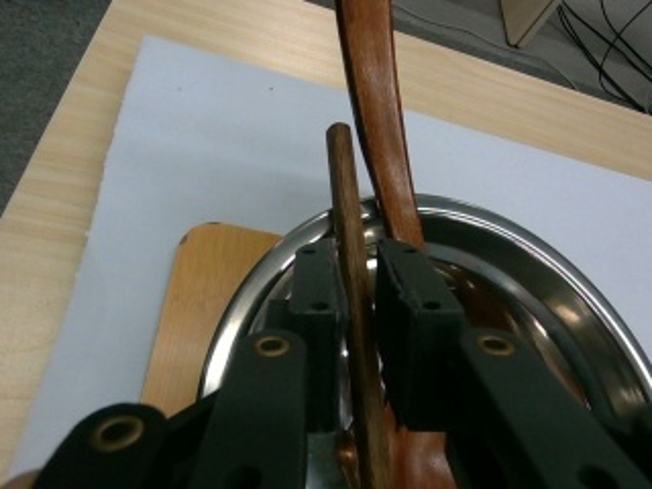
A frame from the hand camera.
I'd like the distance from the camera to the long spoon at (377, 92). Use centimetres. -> 9.8 cm from the camera.
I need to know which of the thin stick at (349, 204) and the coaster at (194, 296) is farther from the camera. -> The coaster is deeper.
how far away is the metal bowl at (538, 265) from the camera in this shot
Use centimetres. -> It's about 14.1 cm away.
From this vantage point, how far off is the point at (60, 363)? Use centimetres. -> 13.5 cm, roughly.
